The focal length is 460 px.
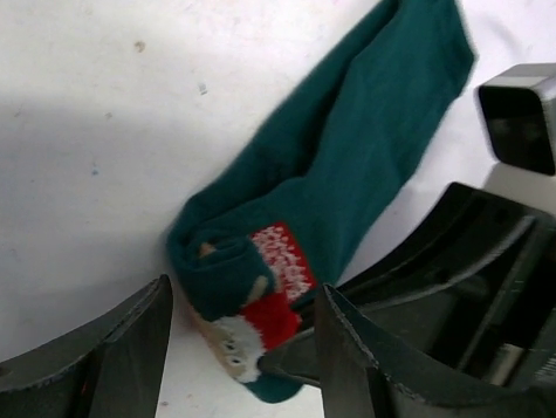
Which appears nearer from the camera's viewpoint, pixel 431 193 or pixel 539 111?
pixel 539 111

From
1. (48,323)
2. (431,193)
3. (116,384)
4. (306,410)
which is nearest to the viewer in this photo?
(116,384)

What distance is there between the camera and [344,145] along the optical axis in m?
0.201

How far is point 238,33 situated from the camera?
165 millimetres

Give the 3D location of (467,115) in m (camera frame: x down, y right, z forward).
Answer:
(-0.063, 0.127, 0.316)

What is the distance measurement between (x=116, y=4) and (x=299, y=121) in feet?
0.275

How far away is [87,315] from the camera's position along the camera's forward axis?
140mm

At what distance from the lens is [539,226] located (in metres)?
0.178

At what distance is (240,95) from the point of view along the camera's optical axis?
171 millimetres

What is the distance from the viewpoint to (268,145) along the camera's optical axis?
0.596 feet

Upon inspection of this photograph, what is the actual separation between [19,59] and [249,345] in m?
0.119

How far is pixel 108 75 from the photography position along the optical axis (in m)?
0.133

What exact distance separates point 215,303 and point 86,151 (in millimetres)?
66

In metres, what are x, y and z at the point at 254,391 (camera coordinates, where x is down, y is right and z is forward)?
(0.076, -0.010, 0.186)

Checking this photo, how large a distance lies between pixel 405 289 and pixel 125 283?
108mm

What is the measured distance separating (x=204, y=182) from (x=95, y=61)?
0.177 ft

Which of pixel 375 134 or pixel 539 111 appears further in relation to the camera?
pixel 375 134

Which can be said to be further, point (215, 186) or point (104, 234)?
point (215, 186)

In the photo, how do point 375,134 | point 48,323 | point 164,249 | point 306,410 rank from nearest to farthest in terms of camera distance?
point 48,323 → point 164,249 → point 375,134 → point 306,410

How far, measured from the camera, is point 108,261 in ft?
0.468

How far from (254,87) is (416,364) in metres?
0.123

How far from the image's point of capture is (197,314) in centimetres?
16.2

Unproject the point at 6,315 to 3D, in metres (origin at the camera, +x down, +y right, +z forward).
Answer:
(0.030, -0.076, 0.123)
